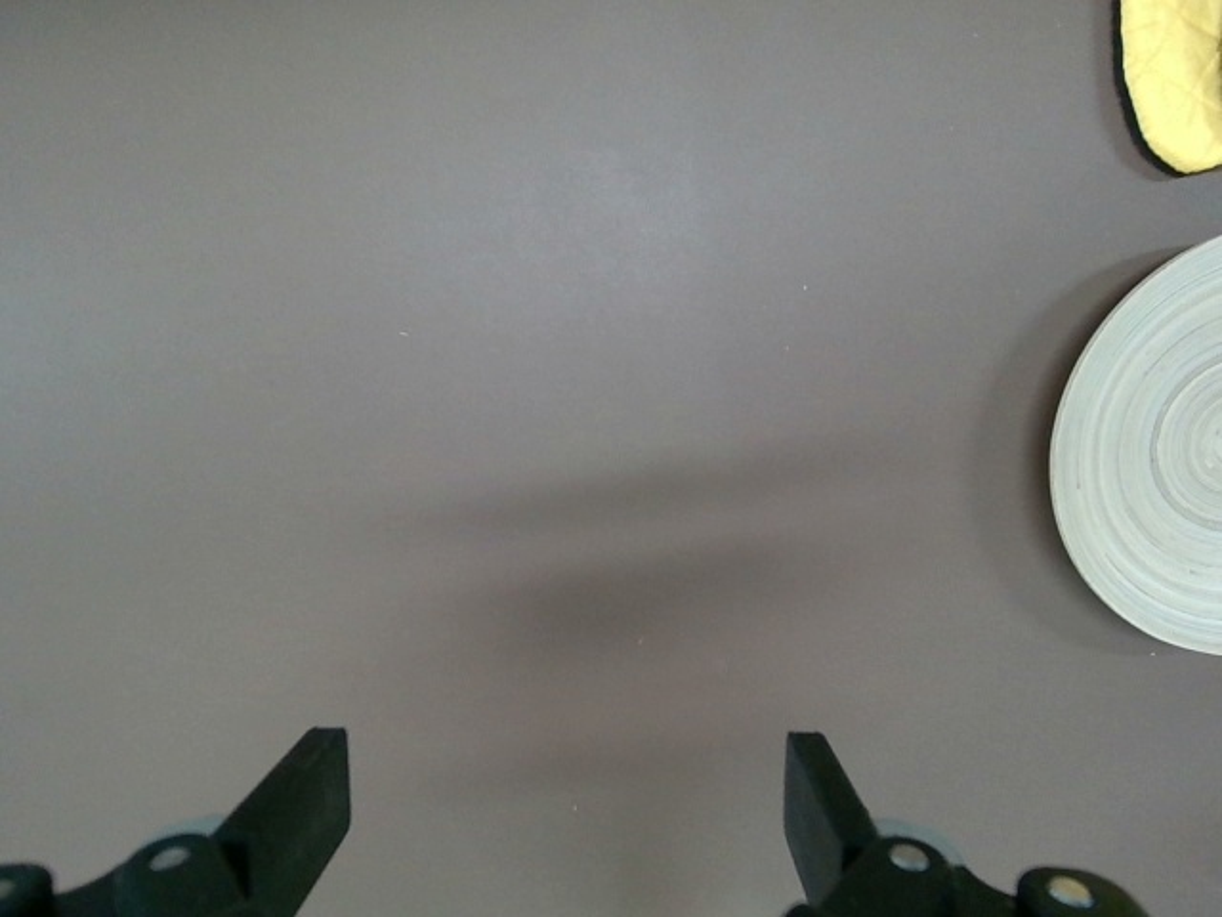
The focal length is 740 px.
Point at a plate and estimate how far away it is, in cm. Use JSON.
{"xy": [1135, 467], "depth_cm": 50.2}
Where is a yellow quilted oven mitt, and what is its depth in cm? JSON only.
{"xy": [1169, 37], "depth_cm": 45.8}
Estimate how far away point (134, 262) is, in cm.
51.4
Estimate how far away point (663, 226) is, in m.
0.503
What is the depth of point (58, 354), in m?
0.527
